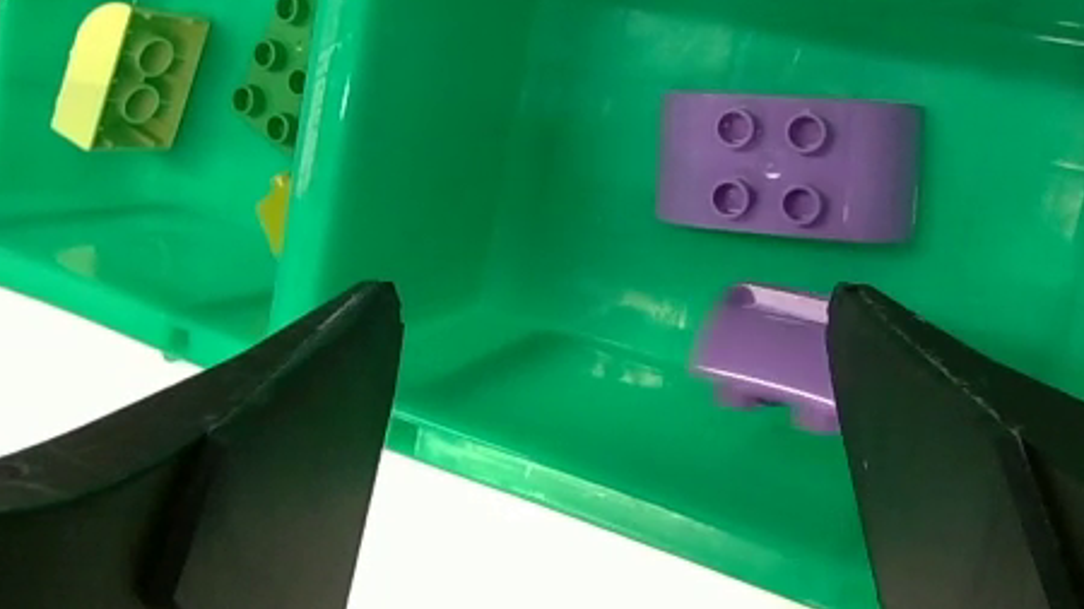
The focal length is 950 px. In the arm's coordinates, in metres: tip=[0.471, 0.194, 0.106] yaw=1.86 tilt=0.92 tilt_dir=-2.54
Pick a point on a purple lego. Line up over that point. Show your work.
Purple lego: pixel (769, 164)
Going straight down, the gripper lands at: (760, 255)
Offset right in the picture ≈ 0.008 m
Offset up in the picture ≈ 0.023 m
Picture right, in the arm's axes = (cos(yaw), sin(yaw)) = (cos(1.86), sin(1.86)) = (-0.285, 0.958)
Picture up, in the arm's axes = (-sin(yaw), cos(yaw)) = (-0.958, -0.285)
Move = offset right × picture right + offset up × picture up = 0.008 × (-0.285, 0.958) + 0.023 × (-0.958, -0.285) = (-0.024, 0.001) m
Target = tip + move = (0.471, 0.194) + (-0.024, 0.001) = (0.447, 0.195) m
Length of the move = √((-0.024)² + 0.001²) = 0.024 m
Lined up to begin with (within 0.02 m)? 0.024 ≥ 0.02, so no
